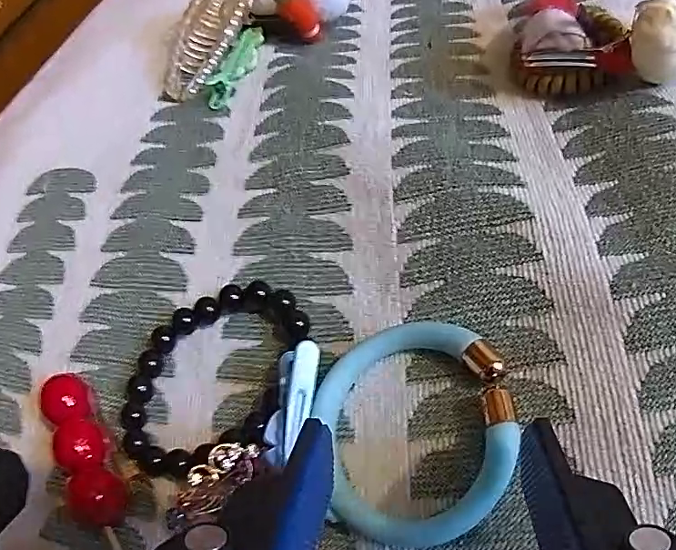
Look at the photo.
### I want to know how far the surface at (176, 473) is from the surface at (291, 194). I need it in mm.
111

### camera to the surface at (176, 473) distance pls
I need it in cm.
15.8

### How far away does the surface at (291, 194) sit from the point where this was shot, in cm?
21.6

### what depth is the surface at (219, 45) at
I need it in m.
0.283

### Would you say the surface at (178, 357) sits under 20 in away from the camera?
yep

